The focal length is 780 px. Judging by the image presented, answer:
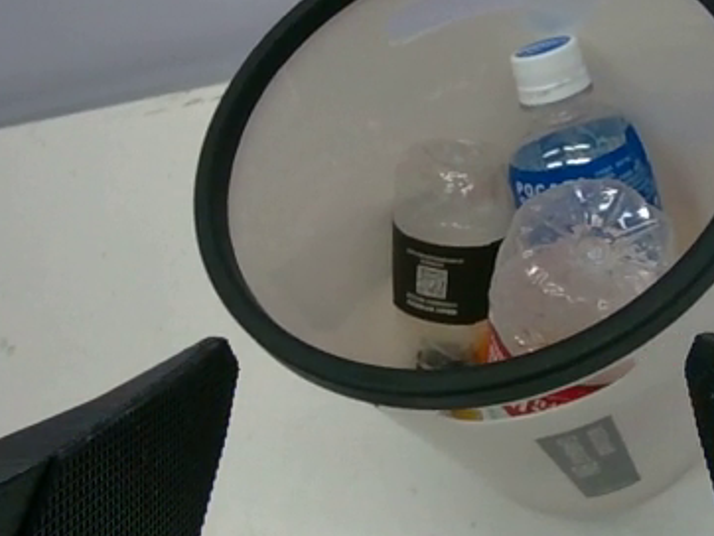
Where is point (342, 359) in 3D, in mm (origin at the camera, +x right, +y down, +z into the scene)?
(-4, 26, 223)

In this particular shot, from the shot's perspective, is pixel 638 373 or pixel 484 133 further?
pixel 484 133

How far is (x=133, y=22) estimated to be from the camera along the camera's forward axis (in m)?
0.691

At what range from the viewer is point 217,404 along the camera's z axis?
147 millimetres

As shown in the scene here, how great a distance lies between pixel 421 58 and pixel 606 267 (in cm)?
14.7

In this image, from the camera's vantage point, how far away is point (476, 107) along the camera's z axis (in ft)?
1.136

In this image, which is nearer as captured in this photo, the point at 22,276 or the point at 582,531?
the point at 582,531

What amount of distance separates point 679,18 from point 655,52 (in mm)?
27

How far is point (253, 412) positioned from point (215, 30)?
34.7 cm

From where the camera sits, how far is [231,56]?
0.712 m

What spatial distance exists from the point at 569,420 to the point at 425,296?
0.126 meters

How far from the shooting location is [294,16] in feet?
0.999

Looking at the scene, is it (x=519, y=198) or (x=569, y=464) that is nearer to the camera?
(x=569, y=464)

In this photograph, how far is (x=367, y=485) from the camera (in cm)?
46.6

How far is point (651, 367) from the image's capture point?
22.8 cm

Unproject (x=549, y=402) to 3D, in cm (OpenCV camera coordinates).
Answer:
(5.7, 4.0, 22.8)

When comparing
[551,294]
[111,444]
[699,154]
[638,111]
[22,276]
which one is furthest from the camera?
[22,276]

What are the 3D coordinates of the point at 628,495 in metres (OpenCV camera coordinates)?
(0.133, 0.112, 0.368)

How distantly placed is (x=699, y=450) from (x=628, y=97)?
0.629 feet

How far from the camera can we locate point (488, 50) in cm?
33.0

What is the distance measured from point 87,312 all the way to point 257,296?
41.5cm

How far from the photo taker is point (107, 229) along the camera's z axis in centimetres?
66.6

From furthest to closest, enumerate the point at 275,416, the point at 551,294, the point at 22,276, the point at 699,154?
the point at 22,276 > the point at 275,416 > the point at 699,154 > the point at 551,294
